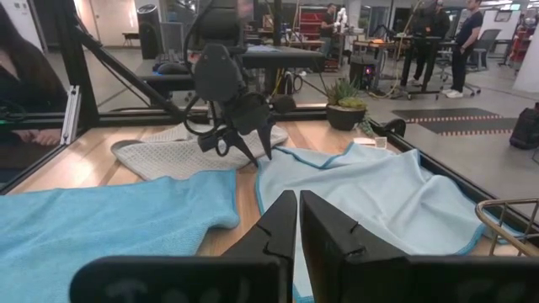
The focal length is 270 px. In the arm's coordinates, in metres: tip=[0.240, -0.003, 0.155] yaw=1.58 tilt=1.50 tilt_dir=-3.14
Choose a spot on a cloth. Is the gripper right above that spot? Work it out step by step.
Cloth: pixel (68, 226)
Where the gripper would land: below the image
Error right in the image ≈ -0.263 m
Error up in the image ≈ 0.187 m
Image right, in the arm's axes = (cos(yaw), sin(yaw)) = (cos(1.58), sin(1.58)) = (-0.009, 1.000)
Image up, in the arm's axes = (-sin(yaw), cos(yaw)) = (-1.000, -0.009)
Move = error right * image right + error up * image up = -0.263 * (-0.009, 1.000) + 0.187 * (-1.000, -0.009) = (-0.185, -0.265) m
New position = tip + move = (0.240, -0.003) + (-0.185, -0.265) = (0.055, -0.268) m
Distance to move = sqrt((-0.185)^2 + (-0.265)^2) = 0.323 m
Lined up (within 0.02 m)? 0.323 >= 0.02, so no
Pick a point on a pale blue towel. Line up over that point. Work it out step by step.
Pale blue towel: pixel (408, 204)
Where the gripper would land: below the image
Error right in the image ≈ 0.206 m
Error up in the image ≈ 0.247 m
Image right, in the arm's axes = (cos(yaw), sin(yaw)) = (cos(1.58), sin(1.58)) = (-0.009, 1.000)
Image up, in the arm's axes = (-sin(yaw), cos(yaw)) = (-1.000, -0.009)
Move = error right * image right + error up * image up = 0.206 * (-0.009, 1.000) + 0.247 * (-1.000, -0.009) = (-0.249, 0.204) m
New position = tip + move = (0.240, -0.003) + (-0.249, 0.204) = (-0.009, 0.201) m
Distance to move = sqrt((-0.249)^2 + 0.204^2) = 0.322 m
Lined up to begin with (within 0.02 m)? 0.322 >= 0.02, so no
